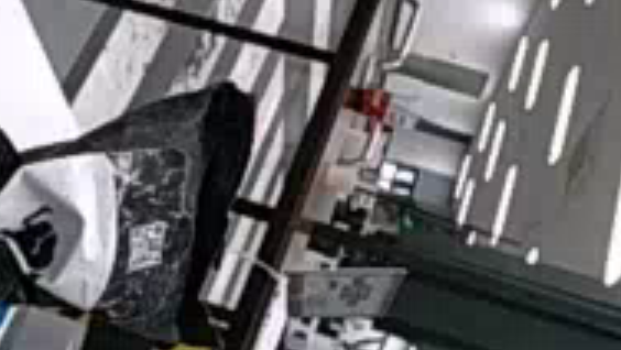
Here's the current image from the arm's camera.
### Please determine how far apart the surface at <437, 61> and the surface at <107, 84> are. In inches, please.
Around 314.9 in.

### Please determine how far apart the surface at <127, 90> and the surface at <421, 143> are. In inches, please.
Around 313.2 in.

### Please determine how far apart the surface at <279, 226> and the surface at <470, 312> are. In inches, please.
Around 26.6 in.

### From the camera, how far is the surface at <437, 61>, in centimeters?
1015.7 cm or so.

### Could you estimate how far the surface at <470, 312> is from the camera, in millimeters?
1887 mm from the camera.

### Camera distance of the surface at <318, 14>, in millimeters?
It's 6439 mm away.

